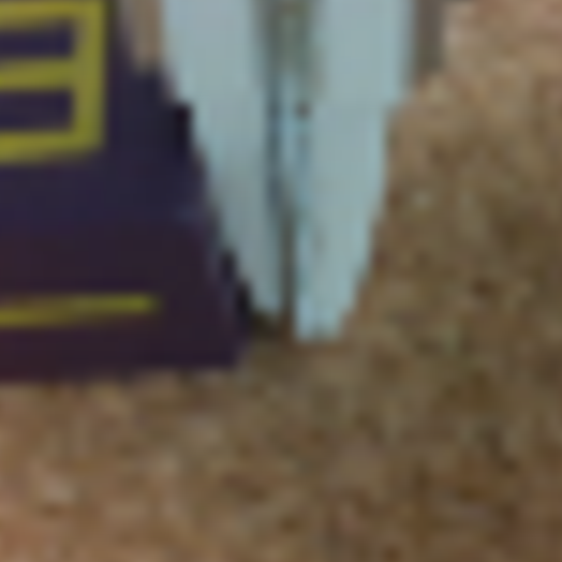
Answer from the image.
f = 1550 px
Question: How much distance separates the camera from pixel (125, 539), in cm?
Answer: It's about 17.4 cm away.

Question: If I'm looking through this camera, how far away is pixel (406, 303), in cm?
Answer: The depth is 18.3 cm.

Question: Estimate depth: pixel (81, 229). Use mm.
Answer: It's roughly 221 mm from the lens.

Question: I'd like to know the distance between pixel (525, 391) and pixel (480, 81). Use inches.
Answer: About 1.7 in, straight-line.

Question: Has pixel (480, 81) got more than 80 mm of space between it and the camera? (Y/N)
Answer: Y

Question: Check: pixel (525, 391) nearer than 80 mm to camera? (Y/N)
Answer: N

